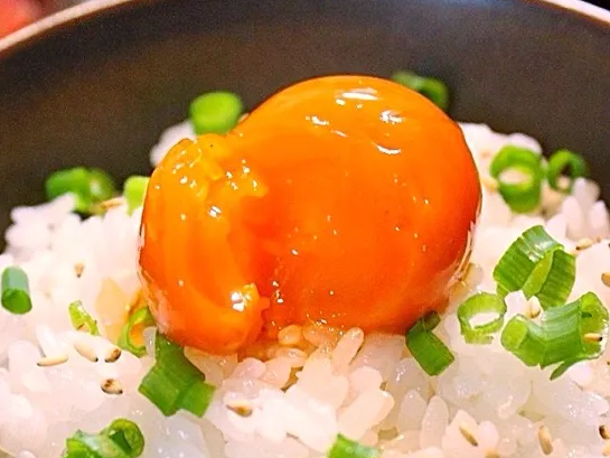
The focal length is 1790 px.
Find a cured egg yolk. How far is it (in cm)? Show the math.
Pixel: (311, 217)
Edge pixels: (143, 274), (472, 160)
Apparent span = √((472 − 143)² + (274 − 160)²) = 348 px
Actual span ≈ 4.2 cm
Distance from the camera = focal length × actual span ÷ apparent span = 1790 × 4.2 ÷ 348 = 21.6 cm
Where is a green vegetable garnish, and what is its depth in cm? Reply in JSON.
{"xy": [429, 345], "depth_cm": 21.6}
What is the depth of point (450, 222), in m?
0.217
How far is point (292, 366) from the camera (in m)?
0.216
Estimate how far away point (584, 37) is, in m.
0.244
